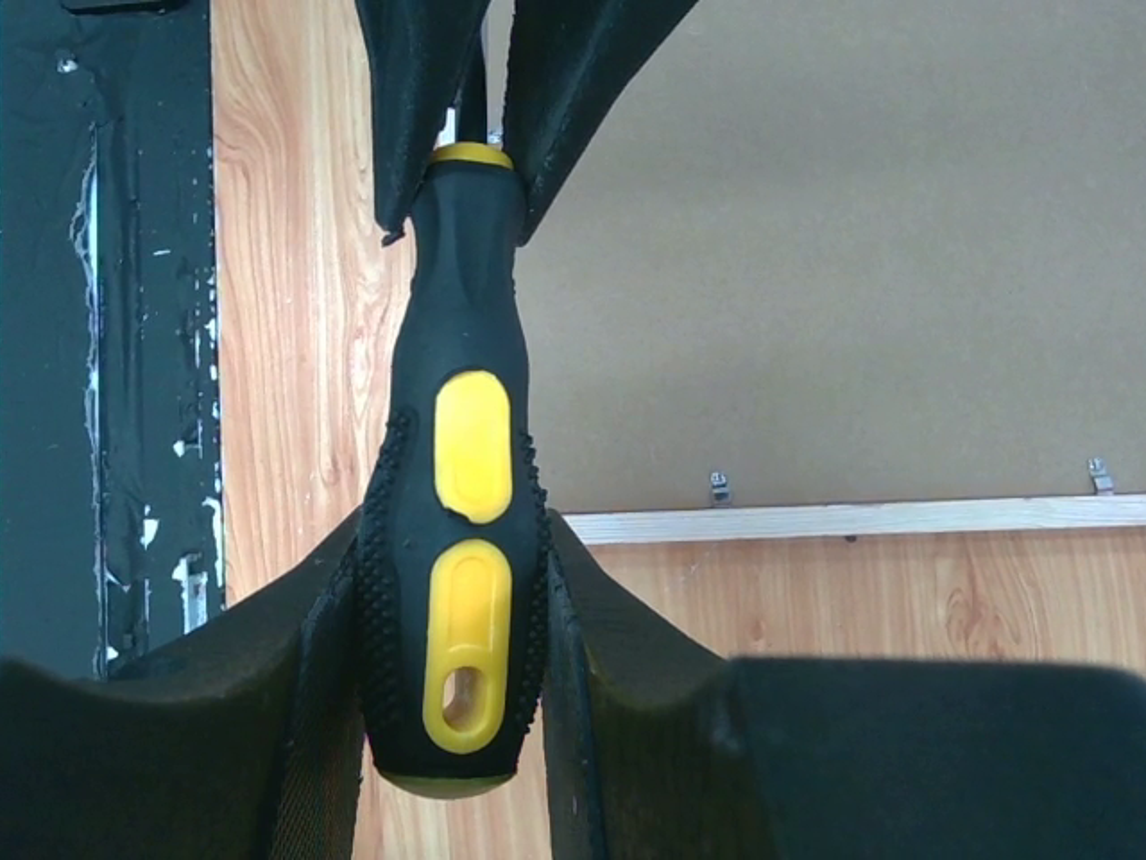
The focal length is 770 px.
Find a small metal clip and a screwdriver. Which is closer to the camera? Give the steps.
Small metal clip: at (1102, 475), depth ≈ 36.0 cm
Screwdriver: at (452, 541), depth ≈ 10.7 cm
Compare the depths: 10.7 < 36.0
Answer: screwdriver
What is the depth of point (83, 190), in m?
0.41
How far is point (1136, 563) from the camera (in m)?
0.37
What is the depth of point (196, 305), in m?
0.40
